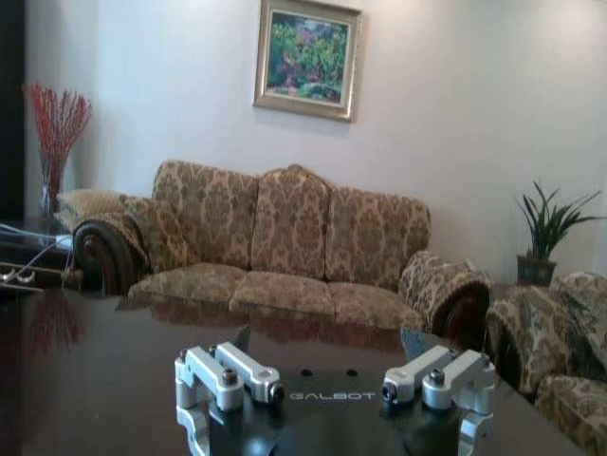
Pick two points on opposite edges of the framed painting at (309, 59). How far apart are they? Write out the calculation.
True span ≈ 79.1 cm
Edges: (257, 55), (356, 63)
Span in the image = √((356 - 257)² + (63 - 55)²) = 99 px
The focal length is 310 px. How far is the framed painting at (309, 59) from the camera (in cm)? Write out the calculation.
Depth = focal length · true span / span in the image = 310 · 79.1 / 99 = 247.7 cm
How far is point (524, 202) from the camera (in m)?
2.35
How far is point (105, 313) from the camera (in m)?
1.11
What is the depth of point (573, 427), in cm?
112.2
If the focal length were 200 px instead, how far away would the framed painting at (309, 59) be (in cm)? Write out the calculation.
Depth = focal length · true span / span in the image = 200 · 79.1 / 99 = 159.8 cm
